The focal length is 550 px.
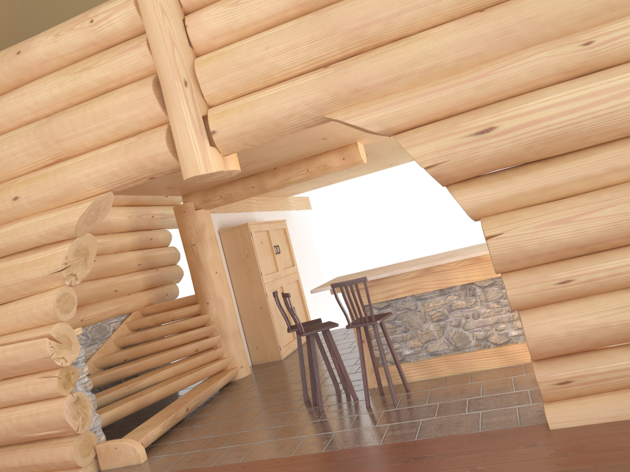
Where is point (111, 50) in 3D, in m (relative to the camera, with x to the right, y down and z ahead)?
(-1.94, -1.77, 5.20)

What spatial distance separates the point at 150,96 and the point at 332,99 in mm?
1722

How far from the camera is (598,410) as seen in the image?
12.9ft

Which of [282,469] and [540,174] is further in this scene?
[282,469]

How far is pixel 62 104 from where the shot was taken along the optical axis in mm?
5440

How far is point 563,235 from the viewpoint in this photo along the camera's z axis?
3.97m

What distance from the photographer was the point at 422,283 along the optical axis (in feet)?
19.7

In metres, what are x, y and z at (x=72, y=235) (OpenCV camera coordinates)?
(-2.42, -0.01, 5.46)

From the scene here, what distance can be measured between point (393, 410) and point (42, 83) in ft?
15.5

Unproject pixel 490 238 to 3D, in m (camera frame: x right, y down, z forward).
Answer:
(1.33, 0.02, 4.16)

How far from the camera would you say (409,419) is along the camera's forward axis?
16.3 feet

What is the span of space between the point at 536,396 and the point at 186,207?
19.2 ft

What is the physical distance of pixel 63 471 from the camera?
5620mm

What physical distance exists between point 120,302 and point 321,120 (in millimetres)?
5332

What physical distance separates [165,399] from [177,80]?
17.9 feet

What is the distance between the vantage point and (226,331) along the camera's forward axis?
8647mm

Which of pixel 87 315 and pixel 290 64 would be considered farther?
pixel 87 315

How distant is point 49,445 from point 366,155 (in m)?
6.39

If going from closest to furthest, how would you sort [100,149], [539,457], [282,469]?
[539,457]
[282,469]
[100,149]

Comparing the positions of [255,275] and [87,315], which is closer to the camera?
[87,315]

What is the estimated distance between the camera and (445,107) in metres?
4.26

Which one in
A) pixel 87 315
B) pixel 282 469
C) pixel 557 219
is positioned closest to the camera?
pixel 557 219

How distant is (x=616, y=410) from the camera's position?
390 cm
